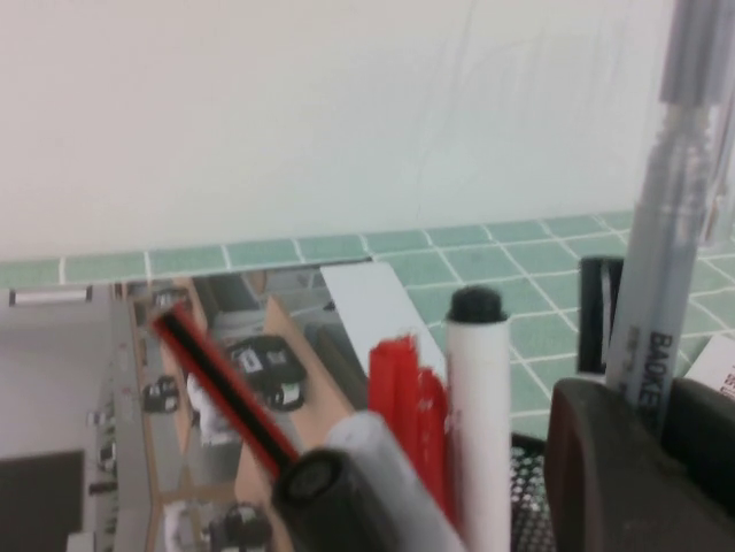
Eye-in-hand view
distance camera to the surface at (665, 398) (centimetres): 10.5
